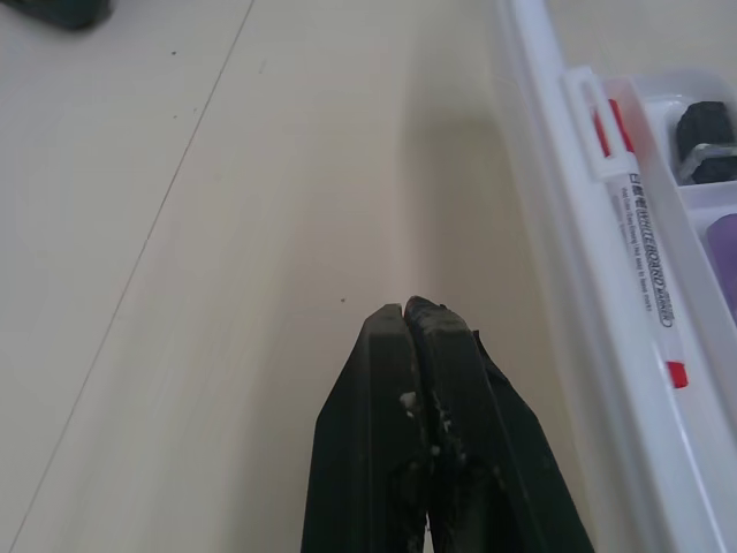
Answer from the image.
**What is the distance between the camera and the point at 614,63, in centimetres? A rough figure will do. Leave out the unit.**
24

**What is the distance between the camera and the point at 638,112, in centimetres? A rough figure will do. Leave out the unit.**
21

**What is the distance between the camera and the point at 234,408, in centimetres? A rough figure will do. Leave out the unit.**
18

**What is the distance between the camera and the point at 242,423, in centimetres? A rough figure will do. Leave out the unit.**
18

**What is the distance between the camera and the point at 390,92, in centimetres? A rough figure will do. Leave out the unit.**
24

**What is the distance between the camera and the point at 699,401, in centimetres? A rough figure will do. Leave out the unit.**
16

